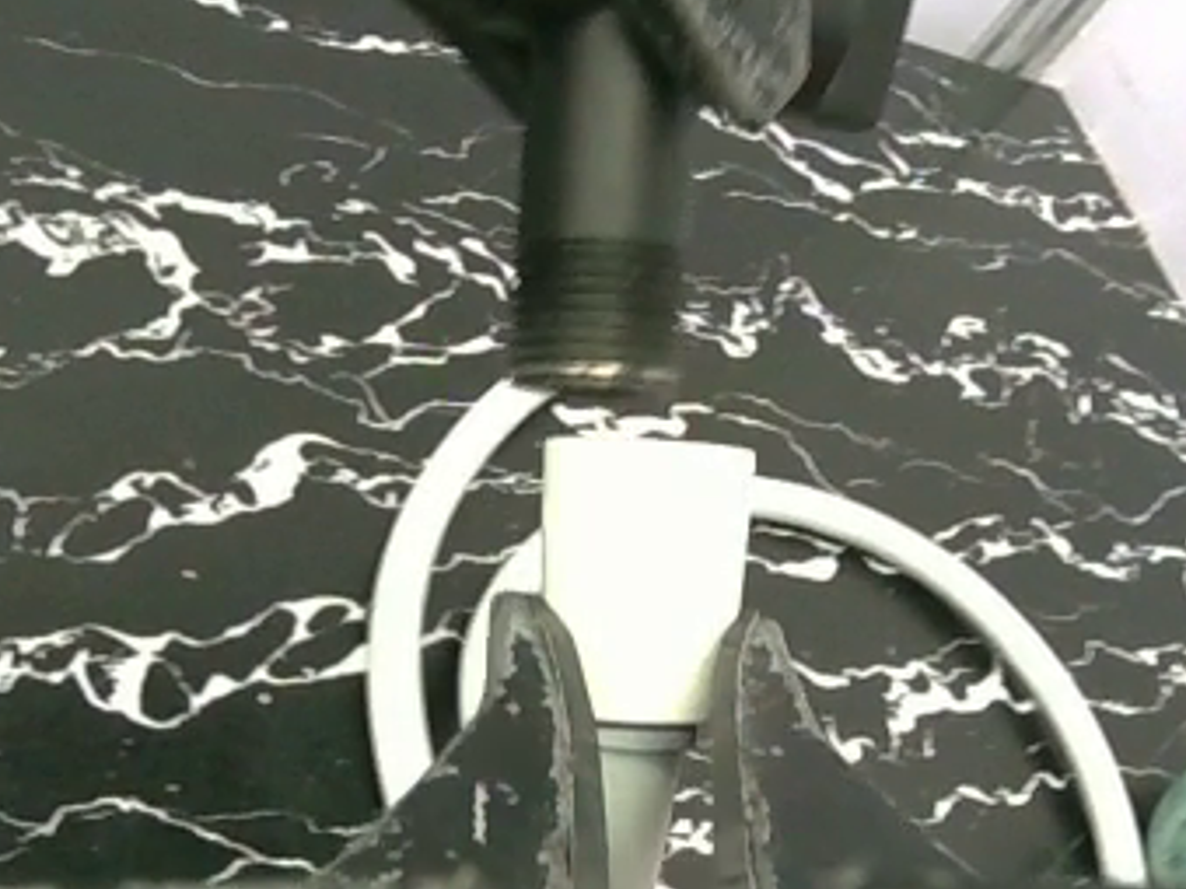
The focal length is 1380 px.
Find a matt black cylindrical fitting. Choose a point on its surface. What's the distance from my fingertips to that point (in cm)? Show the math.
Where the fingertips would meet: at (669, 634), depth ≈ 14.9 cm
Matt black cylindrical fitting: at (606, 176), depth ≈ 15.0 cm
Ahead = object depth - fingertip depth = 15.0 - 14.9 = 0.1 cm
Right of the fingertips ≈ -0.7 cm
Down from the fingertips ≈ -5.0 cm
Total distance = √(ahead² + right² + down²) = √(0.1² + (-0.7)² + (-5.0)²) = 5.0 cm
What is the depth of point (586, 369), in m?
0.15
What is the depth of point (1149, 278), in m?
0.76
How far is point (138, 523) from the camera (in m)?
0.36
